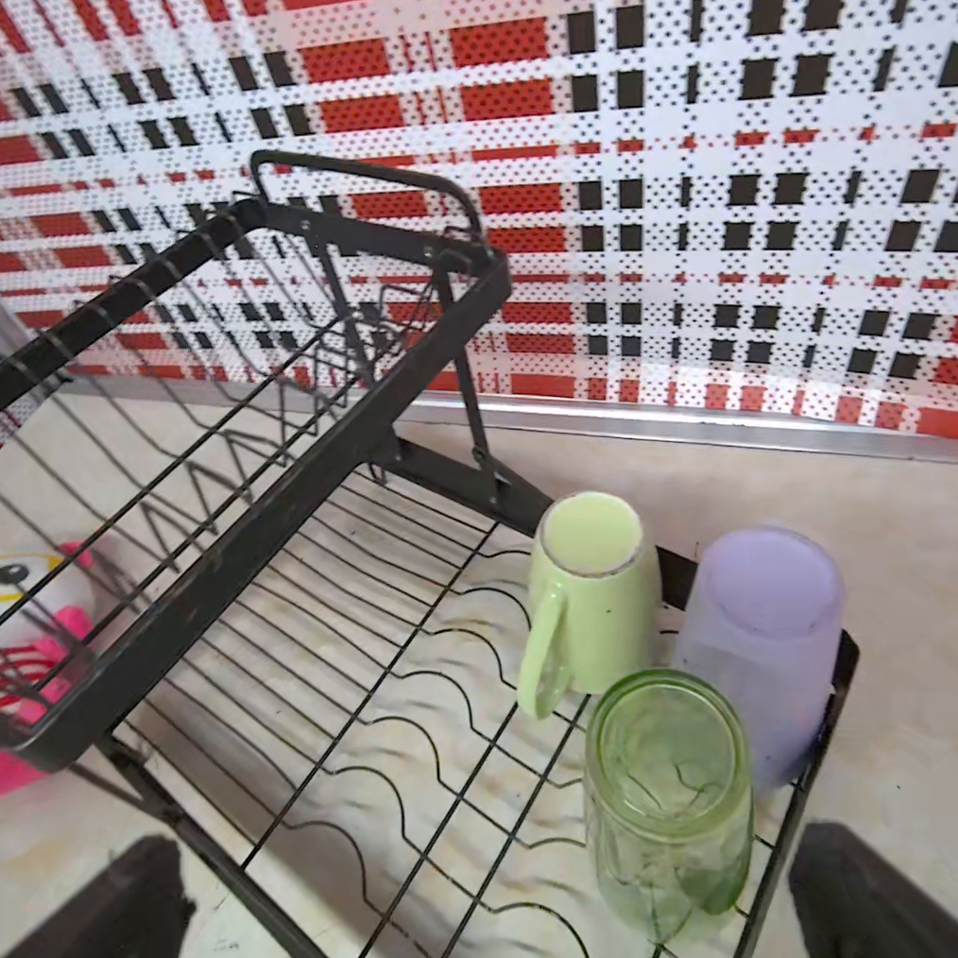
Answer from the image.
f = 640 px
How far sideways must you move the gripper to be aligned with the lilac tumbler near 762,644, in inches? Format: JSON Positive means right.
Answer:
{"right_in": 4.7}
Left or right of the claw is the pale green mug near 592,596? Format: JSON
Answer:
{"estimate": "right"}
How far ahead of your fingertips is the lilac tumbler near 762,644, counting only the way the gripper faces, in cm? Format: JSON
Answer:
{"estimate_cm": 16.1}
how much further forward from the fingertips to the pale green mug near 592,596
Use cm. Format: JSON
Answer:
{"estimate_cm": 22.6}
